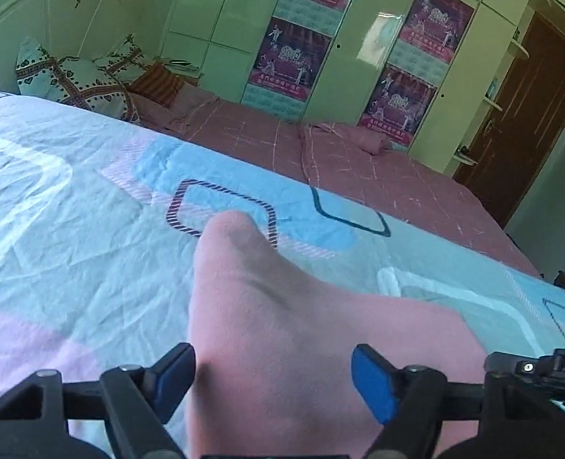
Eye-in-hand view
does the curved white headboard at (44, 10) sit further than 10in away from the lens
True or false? True.
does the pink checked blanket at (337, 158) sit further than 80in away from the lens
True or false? False.
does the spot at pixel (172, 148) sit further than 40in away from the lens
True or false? False.
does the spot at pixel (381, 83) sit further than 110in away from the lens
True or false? False.
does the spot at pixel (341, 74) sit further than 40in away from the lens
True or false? True.
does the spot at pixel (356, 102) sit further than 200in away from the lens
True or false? False.
